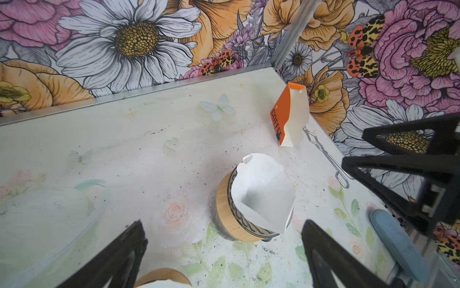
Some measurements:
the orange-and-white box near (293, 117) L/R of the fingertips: right
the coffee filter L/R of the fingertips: right
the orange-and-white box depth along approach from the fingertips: 0.37 meters
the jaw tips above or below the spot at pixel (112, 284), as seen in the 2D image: above
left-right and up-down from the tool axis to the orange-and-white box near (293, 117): 0.20 meters right; 0.07 meters down
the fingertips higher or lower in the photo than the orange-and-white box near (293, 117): lower
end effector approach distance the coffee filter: 0.16 meters
